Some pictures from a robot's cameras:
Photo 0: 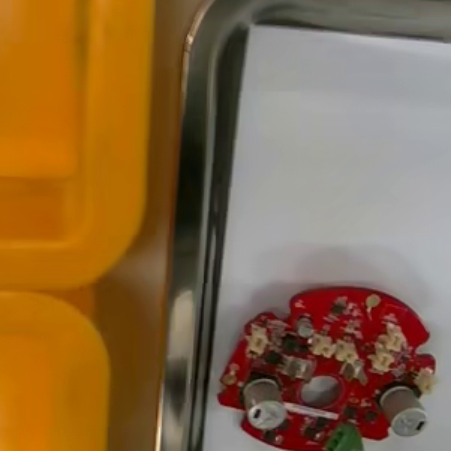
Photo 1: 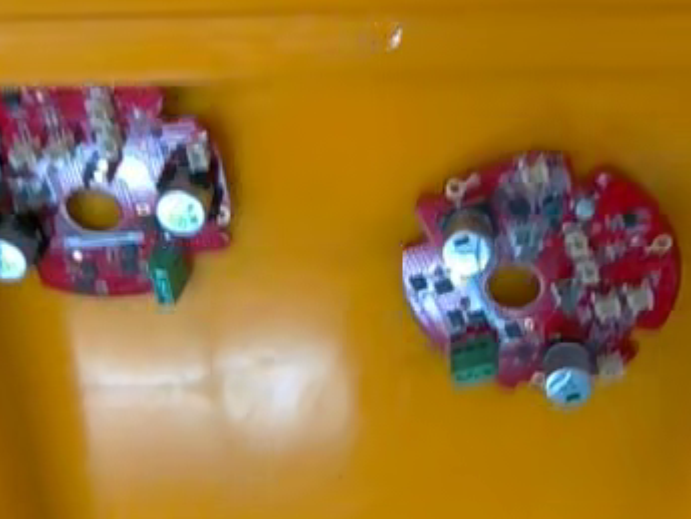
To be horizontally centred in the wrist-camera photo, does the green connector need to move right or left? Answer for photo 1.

Right

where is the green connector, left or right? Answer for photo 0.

Right

